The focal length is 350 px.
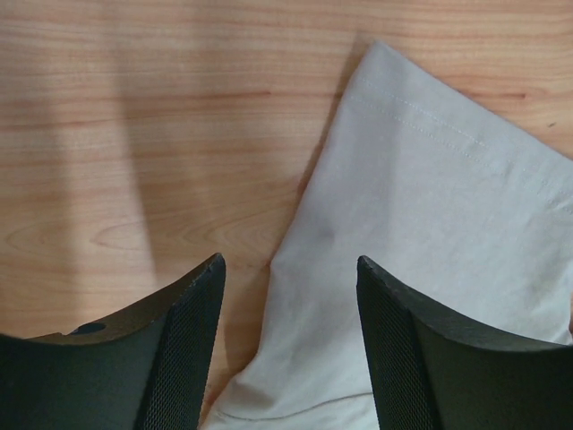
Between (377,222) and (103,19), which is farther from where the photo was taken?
(377,222)

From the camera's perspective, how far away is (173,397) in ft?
0.280

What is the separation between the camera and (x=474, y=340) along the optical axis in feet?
0.215

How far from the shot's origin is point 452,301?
0.641 feet

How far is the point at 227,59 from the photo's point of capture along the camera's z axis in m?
0.134

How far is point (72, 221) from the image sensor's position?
5.52 inches

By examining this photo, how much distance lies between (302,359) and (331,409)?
44mm

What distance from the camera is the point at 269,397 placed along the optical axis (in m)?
0.174

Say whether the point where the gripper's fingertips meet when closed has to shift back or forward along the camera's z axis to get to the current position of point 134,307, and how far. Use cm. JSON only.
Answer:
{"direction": "back", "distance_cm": 5.9}

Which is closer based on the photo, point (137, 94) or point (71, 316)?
point (137, 94)

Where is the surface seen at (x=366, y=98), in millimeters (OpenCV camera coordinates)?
(31, -50, 147)

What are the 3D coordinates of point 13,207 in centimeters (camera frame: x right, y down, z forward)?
(-10.8, -0.4, 13.4)

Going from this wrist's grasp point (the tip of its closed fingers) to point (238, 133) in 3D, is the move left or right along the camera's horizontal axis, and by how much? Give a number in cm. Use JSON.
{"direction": "left", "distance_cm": 2.1}

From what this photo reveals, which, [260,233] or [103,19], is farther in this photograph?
[260,233]

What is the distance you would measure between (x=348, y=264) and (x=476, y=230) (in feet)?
0.237

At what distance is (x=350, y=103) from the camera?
146mm

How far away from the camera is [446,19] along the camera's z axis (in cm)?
14.7

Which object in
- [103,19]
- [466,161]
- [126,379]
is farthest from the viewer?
[466,161]

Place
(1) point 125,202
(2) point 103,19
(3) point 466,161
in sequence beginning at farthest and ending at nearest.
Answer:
(3) point 466,161
(1) point 125,202
(2) point 103,19

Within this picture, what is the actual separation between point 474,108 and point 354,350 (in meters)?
0.137

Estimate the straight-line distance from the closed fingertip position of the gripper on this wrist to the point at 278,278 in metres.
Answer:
0.020

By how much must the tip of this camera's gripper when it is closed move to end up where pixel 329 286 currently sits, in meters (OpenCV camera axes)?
(0.020, 0.014, 0.026)

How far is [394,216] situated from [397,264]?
0.027 metres

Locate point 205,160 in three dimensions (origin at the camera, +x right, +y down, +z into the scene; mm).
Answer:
(-36, -23, 144)

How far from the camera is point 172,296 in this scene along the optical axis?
97mm

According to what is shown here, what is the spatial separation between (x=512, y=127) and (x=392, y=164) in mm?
64

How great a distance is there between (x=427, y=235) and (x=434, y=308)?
0.094 meters
